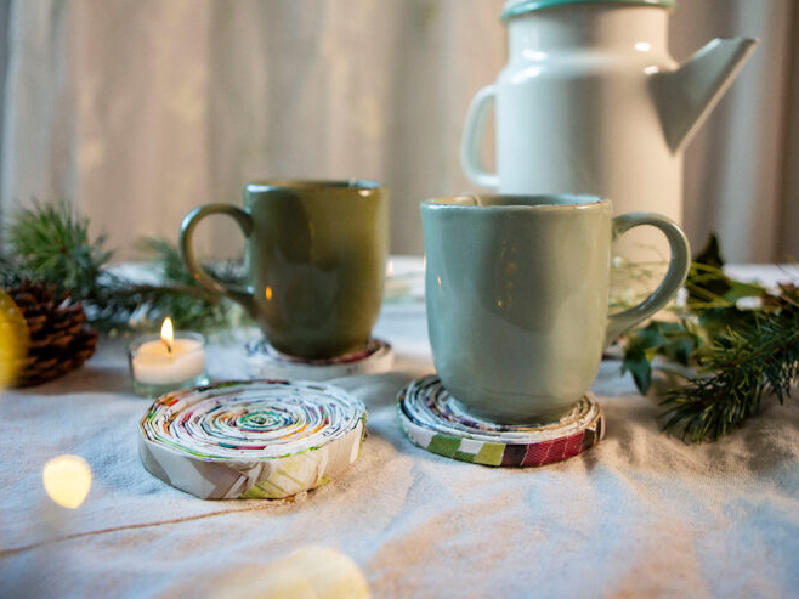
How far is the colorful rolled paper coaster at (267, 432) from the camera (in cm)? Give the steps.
Edges: (138, 439), (365, 439)
Actual size ~ 13.9 cm
Apparent size = 365 - 138 = 227 px
Focal length ~ 700 px
Depth = focal length * actual size / apparent size = 700 * 13.9 / 227 = 42.9 cm
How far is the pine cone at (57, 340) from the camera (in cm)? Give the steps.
Edges: (28, 278), (28, 387)
Actual size ~ 9.2 cm
Apparent size = 387 - 278 = 109 px
Depth = focal length * actual size / apparent size = 700 * 9.2 / 109 = 59.1 cm
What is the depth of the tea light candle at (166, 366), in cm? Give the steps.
Edges: (128, 363), (205, 363)
Actual size ~ 6.2 cm
Apparent size = 205 - 128 = 77 px
Depth = focal length * actual size / apparent size = 700 * 6.2 / 77 = 56.4 cm
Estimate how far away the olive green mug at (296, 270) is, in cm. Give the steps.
Edges: (179, 251), (388, 251)
Actual size ~ 17.3 cm
Apparent size = 388 - 179 = 209 px
Depth = focal length * actual size / apparent size = 700 * 17.3 / 209 = 57.9 cm
